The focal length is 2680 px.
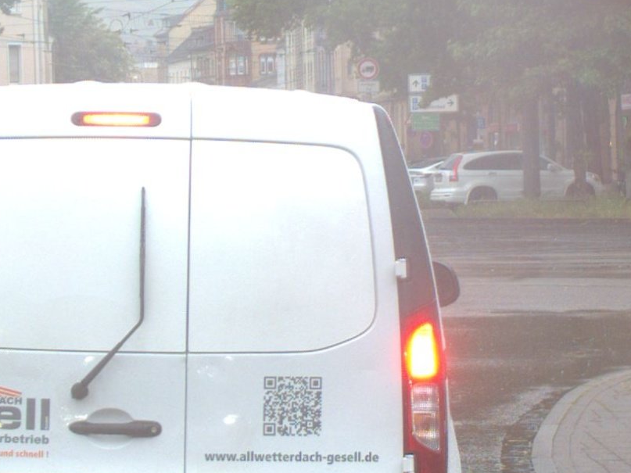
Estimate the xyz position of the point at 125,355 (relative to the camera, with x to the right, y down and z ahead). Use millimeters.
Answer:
(-485, 301, 6829)

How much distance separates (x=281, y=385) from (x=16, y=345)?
2.25 ft

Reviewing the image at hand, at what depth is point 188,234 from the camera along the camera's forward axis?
685cm

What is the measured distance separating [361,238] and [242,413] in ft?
1.78

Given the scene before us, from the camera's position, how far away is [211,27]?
6.79 meters

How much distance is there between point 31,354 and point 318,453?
78 cm

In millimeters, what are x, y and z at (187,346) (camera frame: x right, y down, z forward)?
(-328, 279, 6828)

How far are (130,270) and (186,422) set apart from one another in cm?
41

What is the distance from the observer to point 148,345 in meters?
6.83

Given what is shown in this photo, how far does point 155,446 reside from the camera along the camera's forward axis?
22.3ft

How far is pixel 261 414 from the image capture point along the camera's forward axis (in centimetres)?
684

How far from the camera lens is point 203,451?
682cm

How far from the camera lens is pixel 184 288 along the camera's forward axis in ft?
22.4

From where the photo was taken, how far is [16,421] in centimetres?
685

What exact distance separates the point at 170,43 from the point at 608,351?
1.38 m

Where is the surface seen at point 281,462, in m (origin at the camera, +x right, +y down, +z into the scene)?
(-0.09, 0.57, 6.85)

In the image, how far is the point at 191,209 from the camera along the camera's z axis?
22.6ft
